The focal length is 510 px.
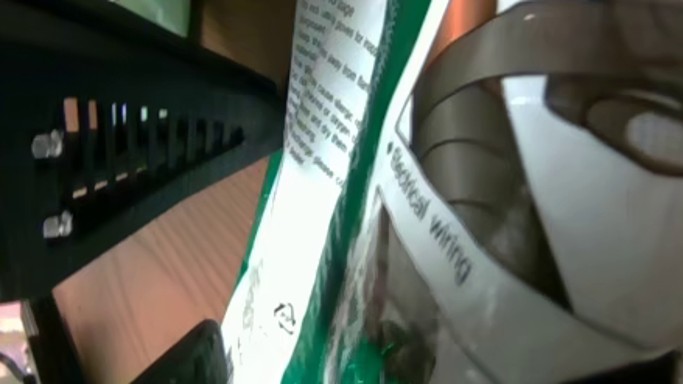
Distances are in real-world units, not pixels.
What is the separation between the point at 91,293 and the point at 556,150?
1.245 feet

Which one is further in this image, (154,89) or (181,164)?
(181,164)

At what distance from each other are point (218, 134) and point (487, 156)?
0.080 meters

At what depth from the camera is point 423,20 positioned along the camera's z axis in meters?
0.099

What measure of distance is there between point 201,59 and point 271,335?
0.083 meters

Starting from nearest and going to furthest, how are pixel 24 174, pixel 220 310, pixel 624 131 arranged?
pixel 624 131
pixel 24 174
pixel 220 310

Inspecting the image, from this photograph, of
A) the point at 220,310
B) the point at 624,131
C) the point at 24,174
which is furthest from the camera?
the point at 220,310

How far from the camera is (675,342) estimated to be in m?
0.069

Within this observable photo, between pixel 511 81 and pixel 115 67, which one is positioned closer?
pixel 511 81

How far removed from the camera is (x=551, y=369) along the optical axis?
74 millimetres

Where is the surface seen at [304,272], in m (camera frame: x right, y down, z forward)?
(-0.010, 0.022, 0.139)

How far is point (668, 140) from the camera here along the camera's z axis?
2.43 inches

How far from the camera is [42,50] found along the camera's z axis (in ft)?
0.290

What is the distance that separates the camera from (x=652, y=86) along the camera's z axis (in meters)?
0.064

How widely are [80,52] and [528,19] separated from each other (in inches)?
3.15

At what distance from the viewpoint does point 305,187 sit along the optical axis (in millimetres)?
135

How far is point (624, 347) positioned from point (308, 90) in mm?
92

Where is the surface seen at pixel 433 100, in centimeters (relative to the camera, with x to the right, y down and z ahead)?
(1.7, -1.7, 9.1)

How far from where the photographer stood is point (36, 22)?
9.4 cm

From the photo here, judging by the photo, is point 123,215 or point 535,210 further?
point 123,215

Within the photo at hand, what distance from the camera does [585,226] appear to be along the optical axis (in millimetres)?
68

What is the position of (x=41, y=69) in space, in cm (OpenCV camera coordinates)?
(-5.4, -2.2, 9.0)

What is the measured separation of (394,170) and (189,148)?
0.058 metres
